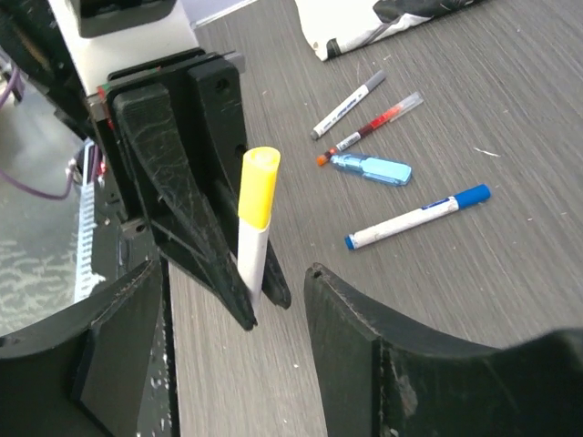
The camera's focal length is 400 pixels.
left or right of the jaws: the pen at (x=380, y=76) Right.
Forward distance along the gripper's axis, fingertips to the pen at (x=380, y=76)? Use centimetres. Approximately 37 cm.
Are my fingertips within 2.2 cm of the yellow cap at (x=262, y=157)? Nope.
